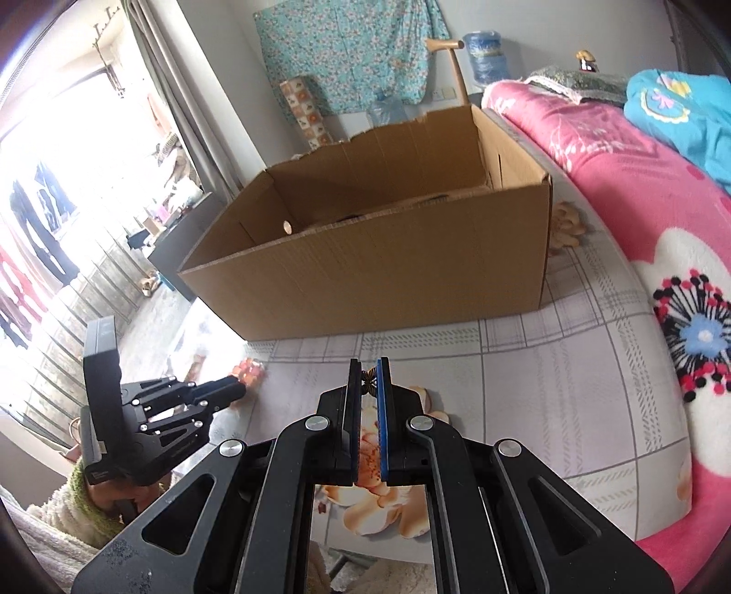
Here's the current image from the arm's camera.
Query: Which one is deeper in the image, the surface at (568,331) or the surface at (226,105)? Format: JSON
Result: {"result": "surface at (226,105)"}
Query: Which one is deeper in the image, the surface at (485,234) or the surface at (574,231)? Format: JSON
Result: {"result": "surface at (574,231)"}
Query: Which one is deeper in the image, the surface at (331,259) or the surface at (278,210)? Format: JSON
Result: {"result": "surface at (278,210)"}
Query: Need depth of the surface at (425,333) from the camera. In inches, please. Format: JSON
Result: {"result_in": 9.0}
